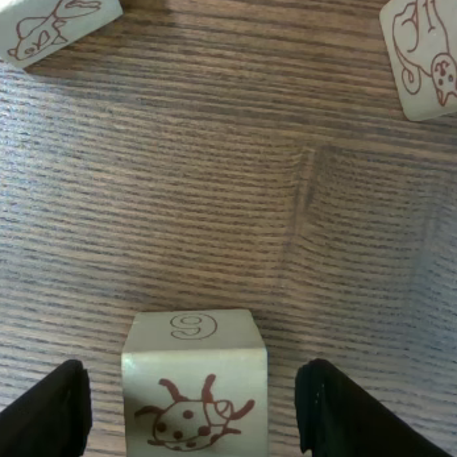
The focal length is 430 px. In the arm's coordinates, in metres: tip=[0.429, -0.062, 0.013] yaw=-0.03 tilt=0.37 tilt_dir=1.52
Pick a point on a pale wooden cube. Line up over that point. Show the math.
Pale wooden cube: pixel (194, 350)
Where the gripper would land: (195, 383)
Offset right in the picture ≈ 0.000 m
Offset up in the picture ≈ 0.010 m
Picture right, in the arm's axes = (cos(yaw), sin(yaw)) = (cos(-0.03), sin(-0.03)) = (1.000, -0.030)
Picture up, in the arm's axes = (-sin(yaw), cos(yaw)) = (0.030, 1.000)
Move = offset right × picture right + offset up × picture up = 0.000 × (1.000, -0.030) + 0.010 × (0.030, 1.000) = (0.000, 0.010) m
Goal = tip + move = (0.429, -0.062) + (0.000, 0.010) = (0.429, -0.052) m
Length of the move = √(0.000² + 0.010²) = 0.010 m
Lined up before the move (within 0.02 m)? 0.010 < 0.02, so yes
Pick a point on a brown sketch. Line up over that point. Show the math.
Brown sketch: pixel (188, 423)
Where the gripper would land: (195, 383)
Offset right in the picture ≈ -0.002 m
Offset up in the picture ≈ -0.005 m
Picture right, in the arm's axes = (cos(yaw), sin(yaw)) = (cos(-0.03), sin(-0.03)) = (1.000, -0.030)
Picture up, in the arm's axes = (-sin(yaw), cos(yaw)) = (0.030, 1.000)
Move = offset right × picture right + offset up × picture up = -0.002 × (1.000, -0.030) + (-0.005) × (0.030, 1.000) = (-0.002, -0.005) m
Goal = tip + move = (0.429, -0.062) + (-0.002, -0.005) = (0.427, -0.067) m
Length of the move = √((-0.002)² + (-0.005)²) = 0.005 m
Lined up before the move (within 0.02 m)? 0.005 < 0.02, so yes
